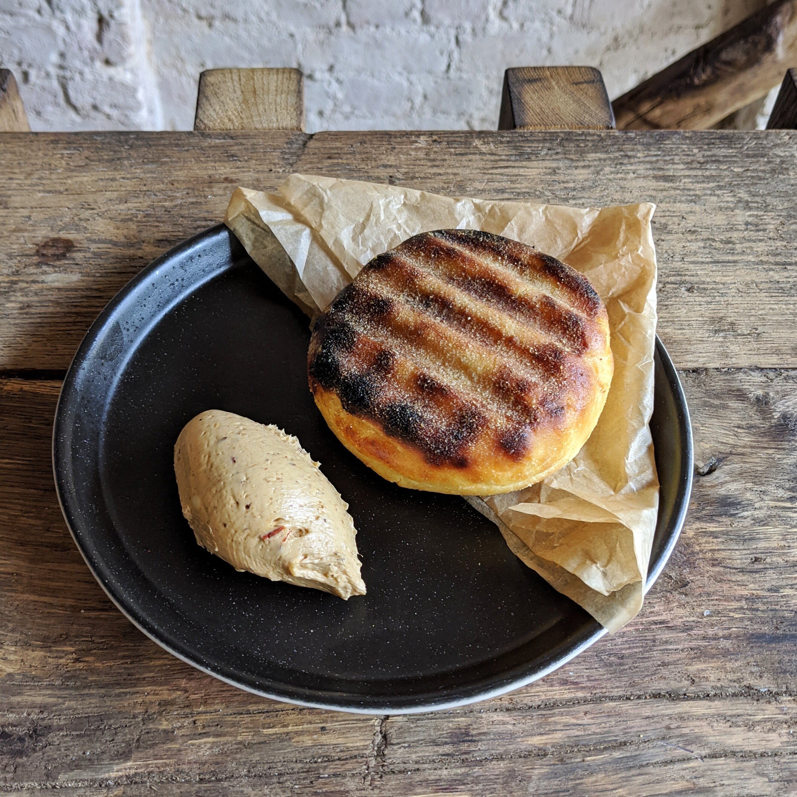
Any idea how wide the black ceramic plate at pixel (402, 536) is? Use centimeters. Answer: 19 centimeters, roughly.
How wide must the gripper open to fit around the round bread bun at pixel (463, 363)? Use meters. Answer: I'd put it at 0.10 meters.
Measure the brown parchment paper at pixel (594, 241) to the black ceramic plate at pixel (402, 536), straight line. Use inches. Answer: Somewhere around 6 inches.
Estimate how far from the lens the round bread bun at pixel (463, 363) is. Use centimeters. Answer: About 36 centimeters from the camera.
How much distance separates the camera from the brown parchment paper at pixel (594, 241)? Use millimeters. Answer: That's 416 millimeters.
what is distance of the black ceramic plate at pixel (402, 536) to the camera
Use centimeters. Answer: I'd estimate 36 centimeters.
